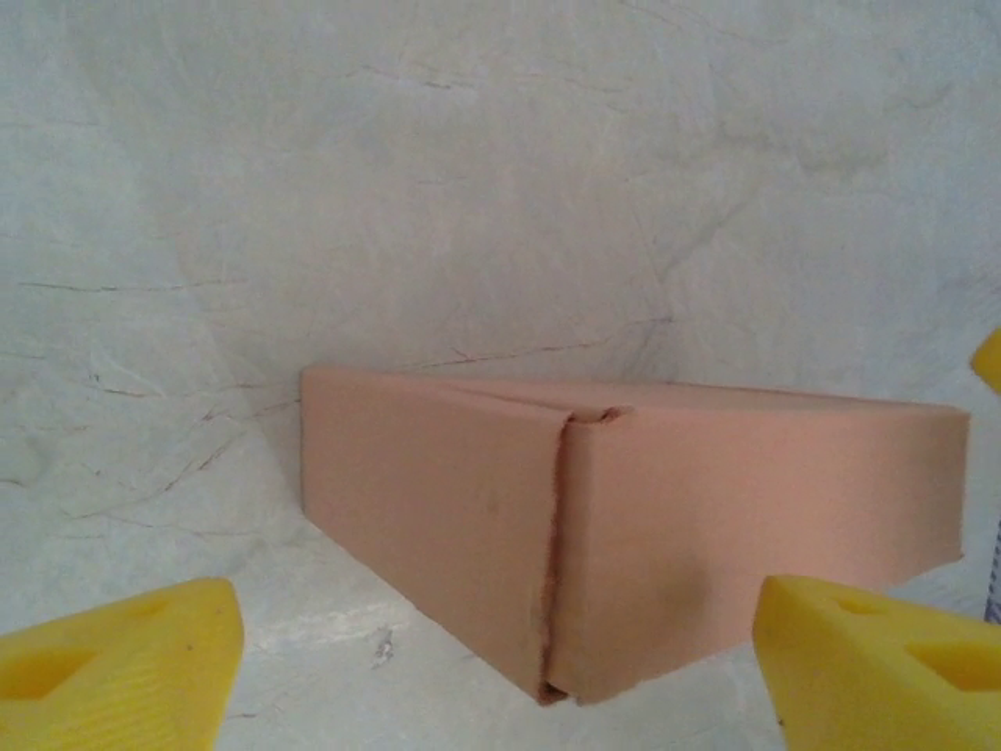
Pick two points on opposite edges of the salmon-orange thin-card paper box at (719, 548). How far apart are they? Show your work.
Physical size ≈ 16.7 cm
Edges: (321, 528), (949, 561)
Size in the image = sqrt((949 - 321)^2 + (561 - 528)^2) = 629 px
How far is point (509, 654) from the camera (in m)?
0.091
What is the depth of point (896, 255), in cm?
35.8
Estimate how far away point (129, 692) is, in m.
0.067
